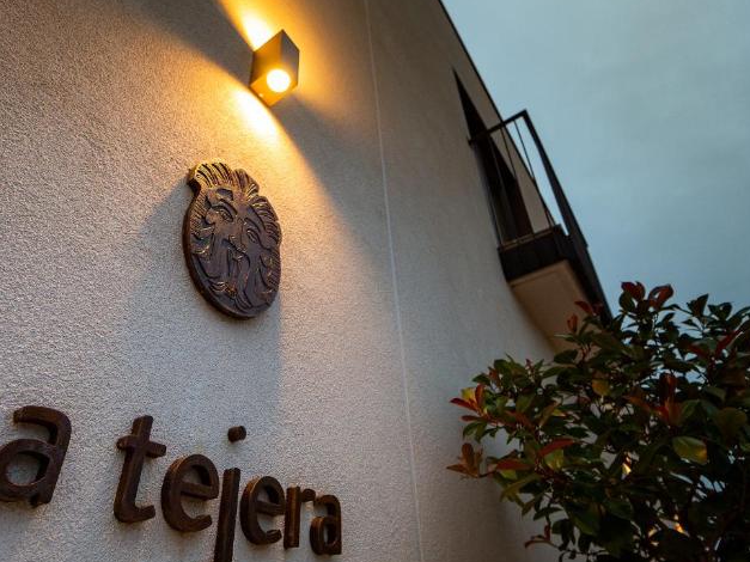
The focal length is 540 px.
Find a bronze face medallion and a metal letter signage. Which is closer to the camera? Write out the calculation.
Bronze face medallion: pixel (231, 239), depth ≈ 125.4 cm
Metal letter signage: pixel (132, 470), depth ≈ 92.2 cm
Comparison: 92.2 < 125.4
Closer: metal letter signage
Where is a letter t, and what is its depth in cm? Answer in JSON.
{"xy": [133, 470], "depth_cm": 92.3}
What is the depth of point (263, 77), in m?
1.543
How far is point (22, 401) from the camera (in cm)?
84.9
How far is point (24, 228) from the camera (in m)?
0.923
